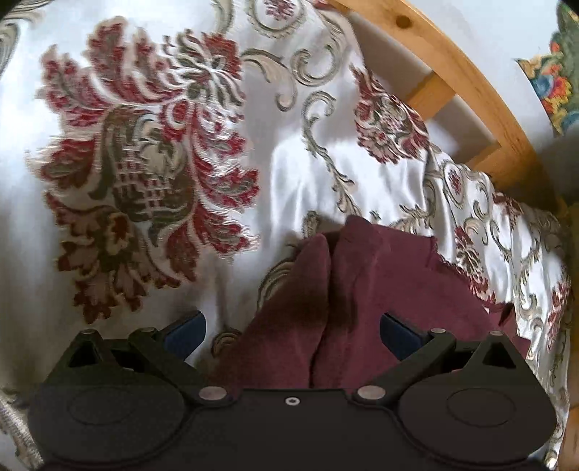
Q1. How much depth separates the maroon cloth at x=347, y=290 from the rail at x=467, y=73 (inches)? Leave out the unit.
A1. 3.5

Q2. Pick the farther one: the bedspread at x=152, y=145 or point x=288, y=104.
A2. point x=288, y=104

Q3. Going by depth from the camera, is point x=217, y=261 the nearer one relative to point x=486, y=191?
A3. Yes.

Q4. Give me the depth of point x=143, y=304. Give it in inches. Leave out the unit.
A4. 5.0

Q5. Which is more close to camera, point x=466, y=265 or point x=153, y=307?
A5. point x=153, y=307

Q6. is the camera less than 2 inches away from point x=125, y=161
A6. No.

